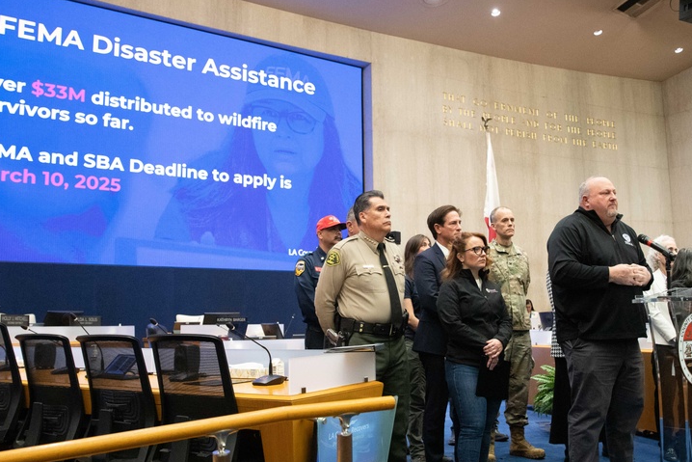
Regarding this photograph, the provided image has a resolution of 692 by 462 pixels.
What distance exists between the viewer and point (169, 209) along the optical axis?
25.9ft

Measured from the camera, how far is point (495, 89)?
11000mm

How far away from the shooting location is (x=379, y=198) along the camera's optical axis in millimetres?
3161

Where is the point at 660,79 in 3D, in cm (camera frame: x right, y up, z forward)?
(637, 307, 1255)

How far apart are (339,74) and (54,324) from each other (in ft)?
19.2

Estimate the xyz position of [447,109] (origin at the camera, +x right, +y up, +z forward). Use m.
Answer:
(1.69, 2.01, 10.49)

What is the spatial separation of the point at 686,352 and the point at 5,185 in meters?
6.80

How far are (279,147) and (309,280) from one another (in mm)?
4953

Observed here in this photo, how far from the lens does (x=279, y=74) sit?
8.94m

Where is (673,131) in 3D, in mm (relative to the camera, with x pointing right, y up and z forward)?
(6537, 1987, 12362)

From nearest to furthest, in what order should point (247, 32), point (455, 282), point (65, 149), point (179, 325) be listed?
point (455, 282) < point (179, 325) < point (65, 149) < point (247, 32)

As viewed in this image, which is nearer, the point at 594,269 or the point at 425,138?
the point at 594,269

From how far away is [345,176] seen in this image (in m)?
9.18

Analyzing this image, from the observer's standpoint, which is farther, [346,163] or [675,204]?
[675,204]

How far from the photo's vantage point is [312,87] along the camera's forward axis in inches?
361

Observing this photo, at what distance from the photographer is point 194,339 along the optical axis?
2.35 m

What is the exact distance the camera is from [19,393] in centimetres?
320

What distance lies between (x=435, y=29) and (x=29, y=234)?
21.3 feet

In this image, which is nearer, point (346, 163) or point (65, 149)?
point (65, 149)

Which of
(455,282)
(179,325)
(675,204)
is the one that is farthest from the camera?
(675,204)

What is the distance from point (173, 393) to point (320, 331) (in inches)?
58.4

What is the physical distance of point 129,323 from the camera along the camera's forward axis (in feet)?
24.8

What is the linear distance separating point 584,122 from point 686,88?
235cm
